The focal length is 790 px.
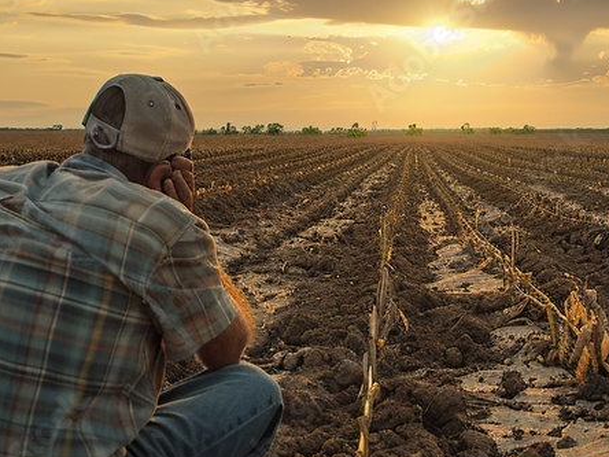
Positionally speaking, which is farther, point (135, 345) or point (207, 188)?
point (207, 188)

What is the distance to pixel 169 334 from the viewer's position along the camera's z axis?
220 cm

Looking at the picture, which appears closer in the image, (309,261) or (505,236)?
(309,261)

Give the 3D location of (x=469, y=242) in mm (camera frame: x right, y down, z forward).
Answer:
(2039, 172, 9615)

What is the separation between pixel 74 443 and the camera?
2088 millimetres

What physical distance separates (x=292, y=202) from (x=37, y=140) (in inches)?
1876

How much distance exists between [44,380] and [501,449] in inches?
90.4

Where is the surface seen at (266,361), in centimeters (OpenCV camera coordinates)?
(-24, 86, 510)

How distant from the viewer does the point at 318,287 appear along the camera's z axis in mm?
7240

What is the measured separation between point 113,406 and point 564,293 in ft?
15.6

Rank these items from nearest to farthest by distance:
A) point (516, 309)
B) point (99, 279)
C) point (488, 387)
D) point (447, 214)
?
point (99, 279) < point (488, 387) < point (516, 309) < point (447, 214)

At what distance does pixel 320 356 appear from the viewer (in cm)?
476

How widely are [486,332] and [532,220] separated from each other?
6892 mm

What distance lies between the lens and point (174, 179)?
2.54 metres

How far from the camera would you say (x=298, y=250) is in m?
9.63

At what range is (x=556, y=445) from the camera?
3.62 m

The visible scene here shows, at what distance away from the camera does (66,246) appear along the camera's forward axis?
6.90 ft

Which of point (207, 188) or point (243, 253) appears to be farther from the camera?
point (207, 188)

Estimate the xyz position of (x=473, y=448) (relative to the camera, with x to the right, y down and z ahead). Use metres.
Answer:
(0.77, 0.99, 3.50)

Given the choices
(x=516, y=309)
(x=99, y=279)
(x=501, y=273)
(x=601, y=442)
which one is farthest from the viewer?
(x=501, y=273)

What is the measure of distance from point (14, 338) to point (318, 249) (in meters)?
7.51

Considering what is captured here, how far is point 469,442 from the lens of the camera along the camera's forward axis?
139 inches

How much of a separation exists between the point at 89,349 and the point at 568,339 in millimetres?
3369
